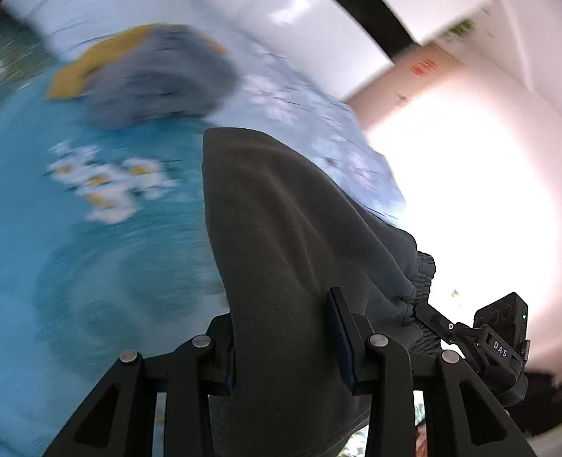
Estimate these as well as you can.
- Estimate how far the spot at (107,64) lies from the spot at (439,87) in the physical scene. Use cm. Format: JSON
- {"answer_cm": 341.0}
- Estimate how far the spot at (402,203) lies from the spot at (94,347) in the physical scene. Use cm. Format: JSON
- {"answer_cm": 118.7}
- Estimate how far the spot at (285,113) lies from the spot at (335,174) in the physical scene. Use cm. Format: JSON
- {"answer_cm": 24.6}
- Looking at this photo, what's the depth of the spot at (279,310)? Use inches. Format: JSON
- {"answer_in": 4.0}
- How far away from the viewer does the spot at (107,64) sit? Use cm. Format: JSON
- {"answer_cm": 26.8}
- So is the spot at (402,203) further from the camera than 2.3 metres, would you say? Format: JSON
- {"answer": false}
